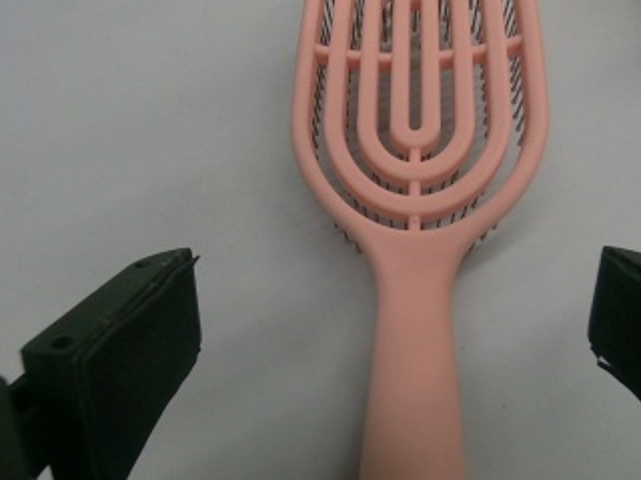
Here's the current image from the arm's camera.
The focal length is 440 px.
At which pixel can you see the pink plastic hairbrush, and how far away, in millimeters?

<419, 201>, 118 millimeters

Can you see the matte white tabletop? Return a boolean.

True

At what distance from the camera does the point at <469, 327> appear in millimeters?

134 millimeters.

distance from the point at <589, 279> to the point at <119, 265> in millimeters?

156 millimeters.

